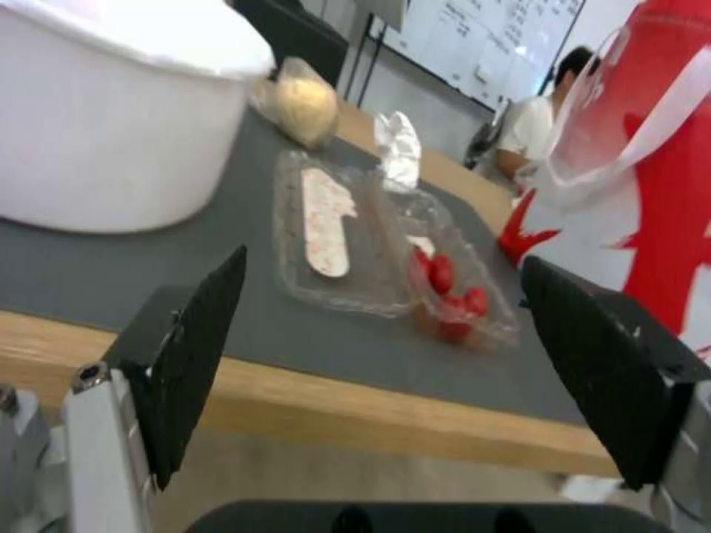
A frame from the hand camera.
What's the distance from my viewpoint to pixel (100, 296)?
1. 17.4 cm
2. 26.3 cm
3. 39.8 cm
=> 1.
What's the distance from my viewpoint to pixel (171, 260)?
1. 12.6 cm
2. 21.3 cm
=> 2.
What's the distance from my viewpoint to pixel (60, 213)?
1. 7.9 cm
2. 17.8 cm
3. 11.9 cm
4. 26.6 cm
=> 2.
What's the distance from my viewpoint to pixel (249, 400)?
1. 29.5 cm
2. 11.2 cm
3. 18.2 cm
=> 3.
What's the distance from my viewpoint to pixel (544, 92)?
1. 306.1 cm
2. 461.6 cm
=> 1.
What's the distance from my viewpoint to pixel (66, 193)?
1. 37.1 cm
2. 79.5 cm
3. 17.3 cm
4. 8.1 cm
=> 3.
